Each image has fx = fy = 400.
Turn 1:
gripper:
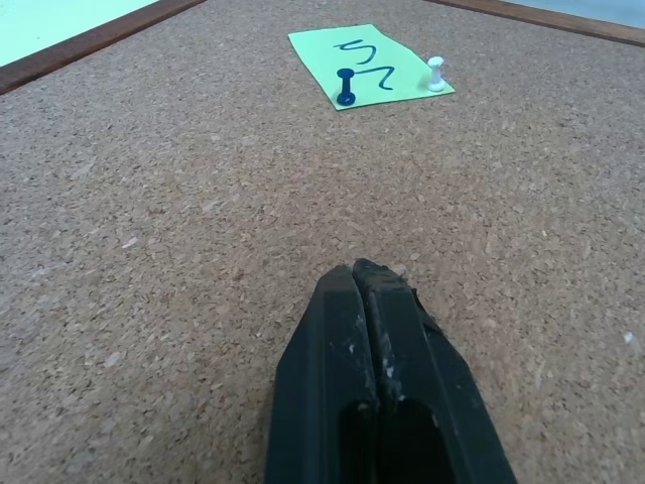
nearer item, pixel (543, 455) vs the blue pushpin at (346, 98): pixel (543, 455)
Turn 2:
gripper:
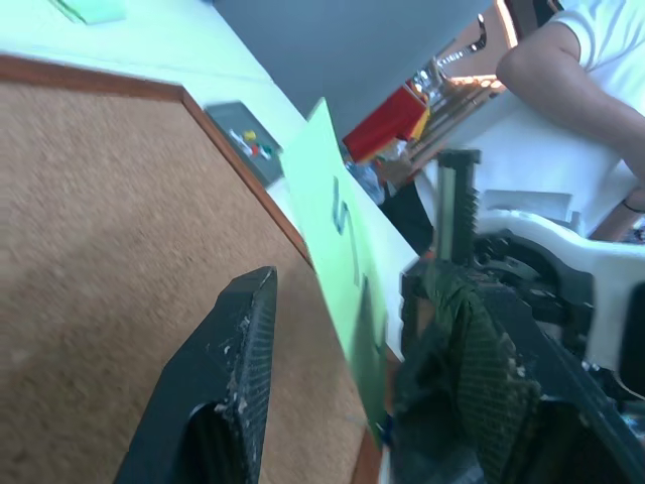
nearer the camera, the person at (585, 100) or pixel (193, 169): pixel (193, 169)
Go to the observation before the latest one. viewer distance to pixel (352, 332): 0.07 m
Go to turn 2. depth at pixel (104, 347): 0.15 m
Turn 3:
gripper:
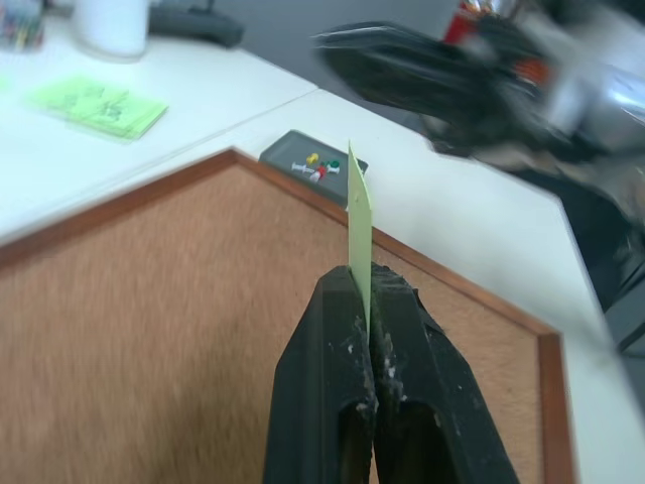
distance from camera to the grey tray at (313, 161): 0.39 m
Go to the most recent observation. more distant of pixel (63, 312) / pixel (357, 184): pixel (63, 312)
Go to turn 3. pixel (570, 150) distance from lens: 0.20 m
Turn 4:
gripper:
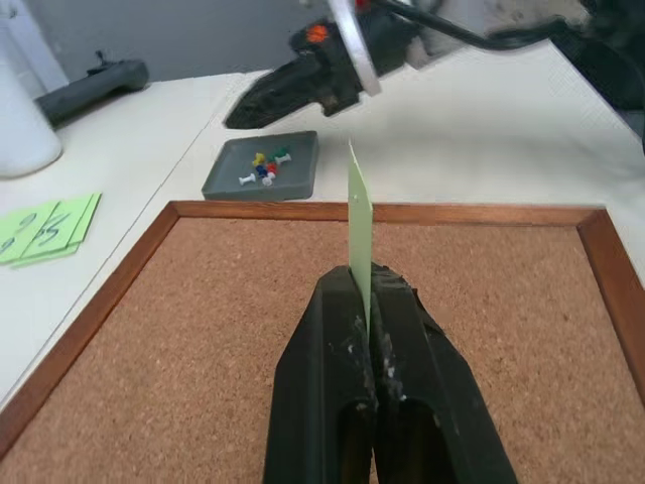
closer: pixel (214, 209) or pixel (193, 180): pixel (214, 209)
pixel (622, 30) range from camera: 0.21 m
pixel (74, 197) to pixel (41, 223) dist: 0.04 m
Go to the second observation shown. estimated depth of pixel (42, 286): 0.14 m
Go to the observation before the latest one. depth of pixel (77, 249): 0.20 m
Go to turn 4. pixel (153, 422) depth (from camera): 0.18 m
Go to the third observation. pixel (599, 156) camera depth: 0.20 m
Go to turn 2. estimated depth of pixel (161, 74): 0.34 m
